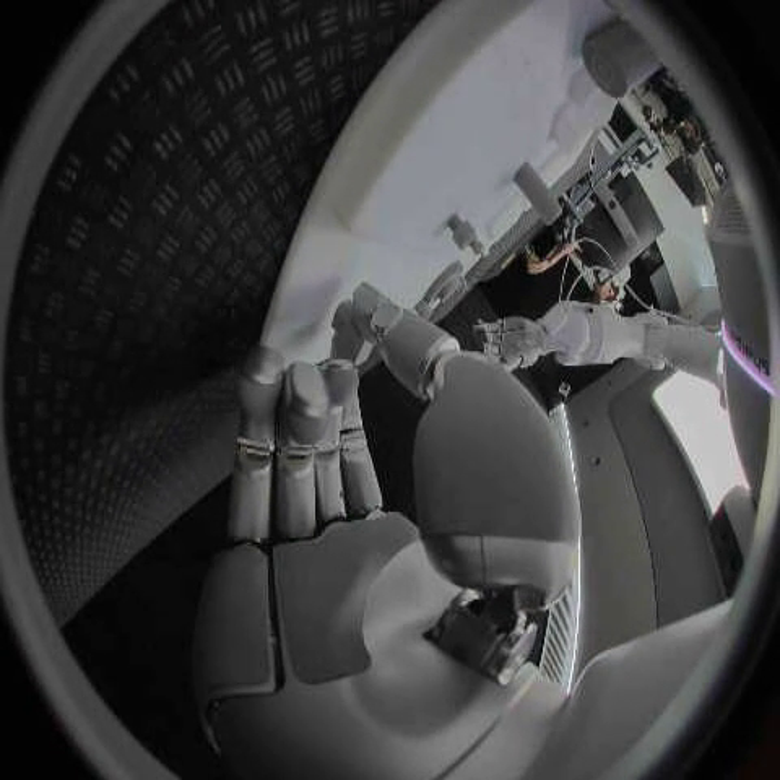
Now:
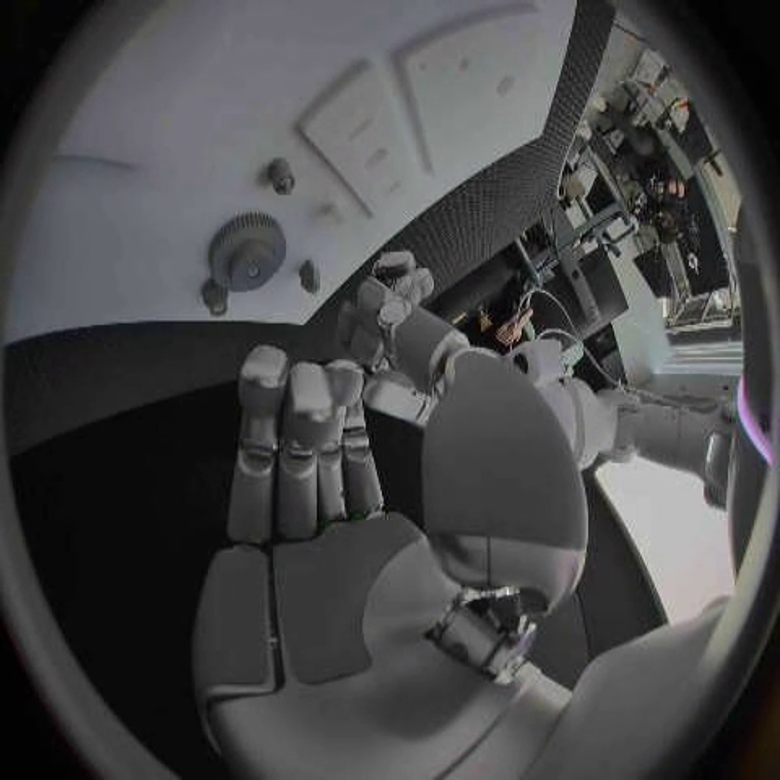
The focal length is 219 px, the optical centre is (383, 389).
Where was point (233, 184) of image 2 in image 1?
[454, 256]
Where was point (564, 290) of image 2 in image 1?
[606, 218]
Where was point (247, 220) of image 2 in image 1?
[452, 270]
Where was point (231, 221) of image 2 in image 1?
[443, 271]
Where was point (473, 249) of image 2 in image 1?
[530, 221]
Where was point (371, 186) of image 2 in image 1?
[498, 234]
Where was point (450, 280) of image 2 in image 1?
[512, 244]
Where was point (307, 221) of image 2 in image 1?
[467, 258]
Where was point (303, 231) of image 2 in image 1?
[463, 263]
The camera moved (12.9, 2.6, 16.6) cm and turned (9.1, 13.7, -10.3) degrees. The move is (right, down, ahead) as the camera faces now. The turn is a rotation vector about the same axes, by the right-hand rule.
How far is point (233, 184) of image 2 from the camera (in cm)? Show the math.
Same point in image 1: (454, 256)
Lens distortion: too large to triangulate
Estimated depth ≈ 9.0 cm
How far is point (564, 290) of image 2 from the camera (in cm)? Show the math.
Same point in image 1: (606, 218)
Lens distortion: too large to triangulate
Estimated depth ≈ 86.1 cm
